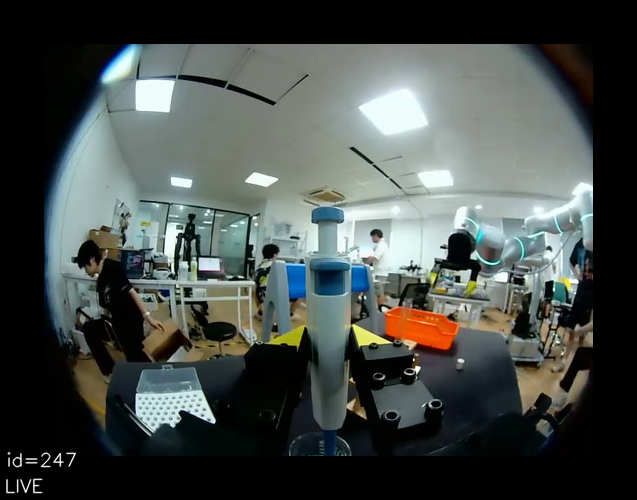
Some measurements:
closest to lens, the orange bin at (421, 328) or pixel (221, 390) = pixel (221, 390)
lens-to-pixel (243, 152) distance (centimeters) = 239
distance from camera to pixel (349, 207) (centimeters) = 484
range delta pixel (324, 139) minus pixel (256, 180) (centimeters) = -136
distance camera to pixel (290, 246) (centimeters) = 516
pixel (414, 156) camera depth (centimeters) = 217
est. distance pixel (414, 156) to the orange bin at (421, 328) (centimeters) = 260
